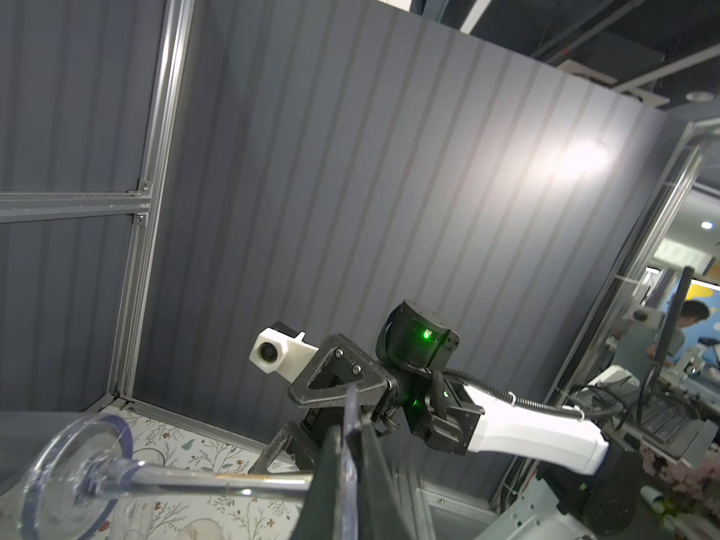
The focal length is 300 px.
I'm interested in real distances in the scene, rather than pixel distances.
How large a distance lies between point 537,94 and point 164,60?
2.367ft

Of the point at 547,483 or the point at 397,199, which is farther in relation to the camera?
the point at 397,199

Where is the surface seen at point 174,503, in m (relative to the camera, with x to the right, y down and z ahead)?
(-0.347, 0.407, 0.548)

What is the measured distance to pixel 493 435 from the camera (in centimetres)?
36.1

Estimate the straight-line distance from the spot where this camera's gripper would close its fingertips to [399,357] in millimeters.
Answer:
240

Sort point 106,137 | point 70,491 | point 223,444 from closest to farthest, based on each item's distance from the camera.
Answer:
point 70,491 < point 106,137 < point 223,444

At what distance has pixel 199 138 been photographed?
0.624m

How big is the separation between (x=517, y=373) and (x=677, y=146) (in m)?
0.532

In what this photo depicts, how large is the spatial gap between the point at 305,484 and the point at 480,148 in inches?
25.35

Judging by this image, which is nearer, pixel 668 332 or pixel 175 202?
pixel 668 332

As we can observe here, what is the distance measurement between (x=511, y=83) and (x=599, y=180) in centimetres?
26.0

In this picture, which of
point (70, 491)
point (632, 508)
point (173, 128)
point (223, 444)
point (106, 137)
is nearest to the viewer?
point (70, 491)

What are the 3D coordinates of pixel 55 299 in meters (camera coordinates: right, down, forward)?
(-0.535, 0.049, 0.509)

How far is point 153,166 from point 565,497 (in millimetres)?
882

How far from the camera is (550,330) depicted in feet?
2.314

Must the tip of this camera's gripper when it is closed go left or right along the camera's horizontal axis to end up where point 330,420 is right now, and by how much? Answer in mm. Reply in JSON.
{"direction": "left", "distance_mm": 23}

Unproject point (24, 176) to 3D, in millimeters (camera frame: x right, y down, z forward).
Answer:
(-469, -123, 403)

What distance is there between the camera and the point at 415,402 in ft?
1.151

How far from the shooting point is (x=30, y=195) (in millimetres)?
410

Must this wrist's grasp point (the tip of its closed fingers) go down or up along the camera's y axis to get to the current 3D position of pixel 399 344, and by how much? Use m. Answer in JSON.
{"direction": "down", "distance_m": 0.024}

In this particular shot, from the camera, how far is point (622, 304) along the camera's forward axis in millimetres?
665

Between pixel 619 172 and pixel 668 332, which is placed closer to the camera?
pixel 668 332

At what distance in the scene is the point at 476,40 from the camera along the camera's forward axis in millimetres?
568

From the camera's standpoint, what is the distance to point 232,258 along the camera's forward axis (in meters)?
0.679

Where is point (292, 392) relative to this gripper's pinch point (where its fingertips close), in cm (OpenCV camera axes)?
(-4.4, 3.0, 11.8)

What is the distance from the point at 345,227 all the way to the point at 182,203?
0.365 metres

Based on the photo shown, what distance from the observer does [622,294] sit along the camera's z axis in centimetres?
66.0
